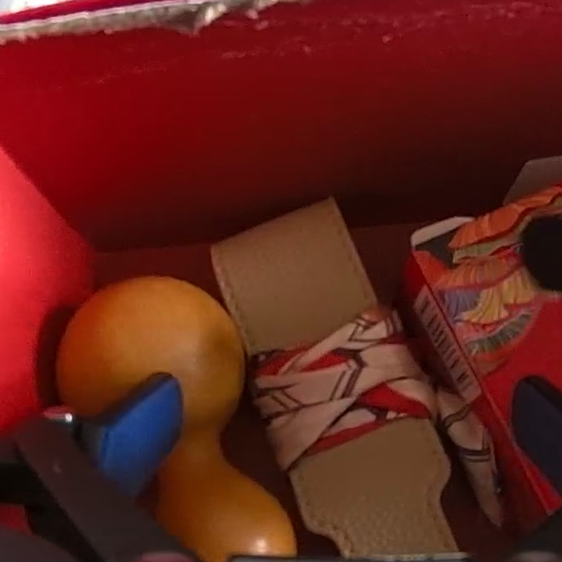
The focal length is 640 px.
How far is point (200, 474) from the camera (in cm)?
16.2
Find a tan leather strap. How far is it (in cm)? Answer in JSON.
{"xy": [299, 277], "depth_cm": 19.0}
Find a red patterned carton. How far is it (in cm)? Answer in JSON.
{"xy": [513, 335], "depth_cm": 17.1}
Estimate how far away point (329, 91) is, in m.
0.151
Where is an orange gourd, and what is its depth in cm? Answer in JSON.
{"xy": [151, 344], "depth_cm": 16.0}
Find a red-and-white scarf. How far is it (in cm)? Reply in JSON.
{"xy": [342, 387], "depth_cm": 17.2}
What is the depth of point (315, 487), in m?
0.166
